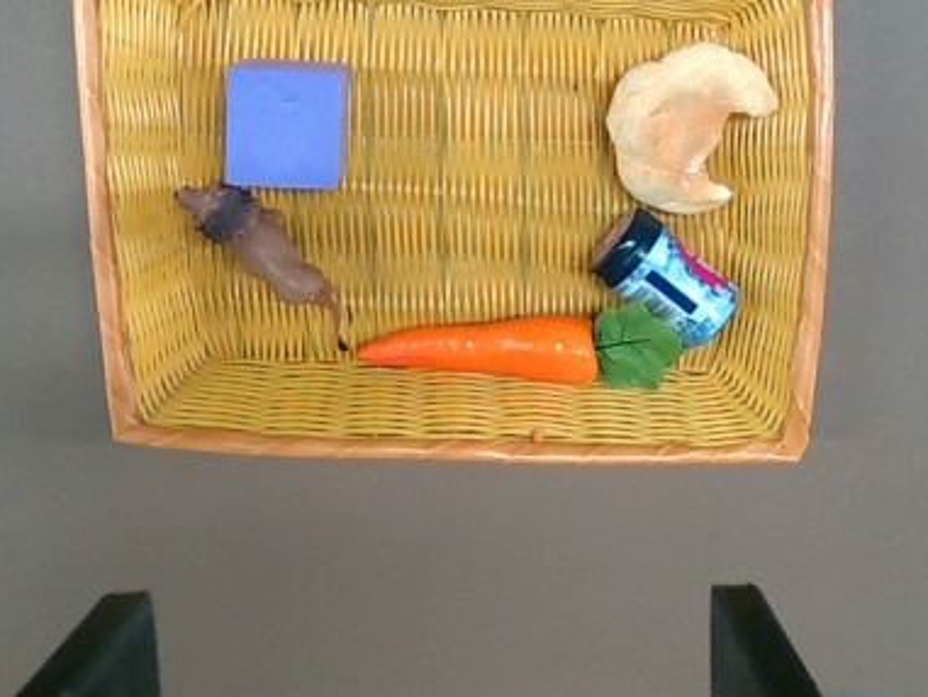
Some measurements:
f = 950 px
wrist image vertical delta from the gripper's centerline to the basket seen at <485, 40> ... 14 centimeters up
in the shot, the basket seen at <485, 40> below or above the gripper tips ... above
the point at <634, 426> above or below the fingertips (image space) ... above
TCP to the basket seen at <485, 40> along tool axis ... 40 centimeters
